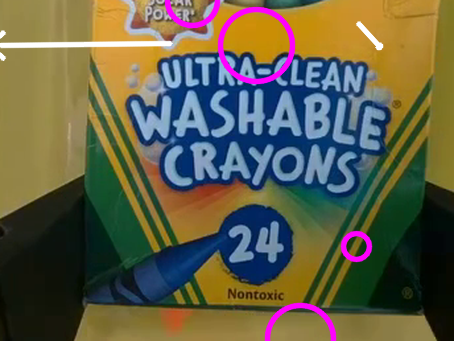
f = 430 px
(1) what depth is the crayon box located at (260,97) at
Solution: Around 82mm.
